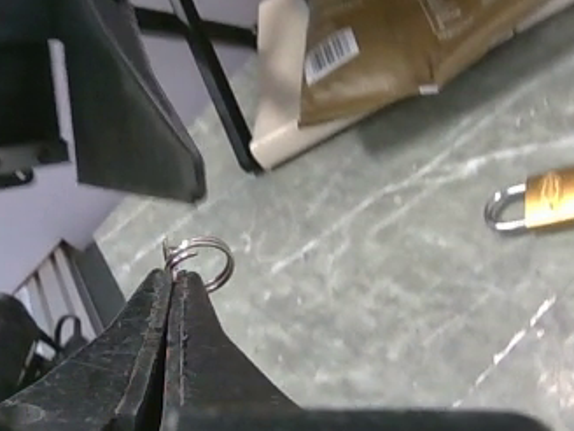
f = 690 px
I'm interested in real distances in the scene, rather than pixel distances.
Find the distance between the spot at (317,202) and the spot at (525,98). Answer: 16.8 centimetres.
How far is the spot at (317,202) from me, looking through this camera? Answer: 55.2 centimetres.
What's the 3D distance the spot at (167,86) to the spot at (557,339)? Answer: 55.3 centimetres.
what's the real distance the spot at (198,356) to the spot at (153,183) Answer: 11.3 centimetres.
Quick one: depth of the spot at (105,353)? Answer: 9.5 centimetres.
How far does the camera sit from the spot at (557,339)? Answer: 36.3 centimetres.
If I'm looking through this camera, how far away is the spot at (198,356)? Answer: 9.5 centimetres.
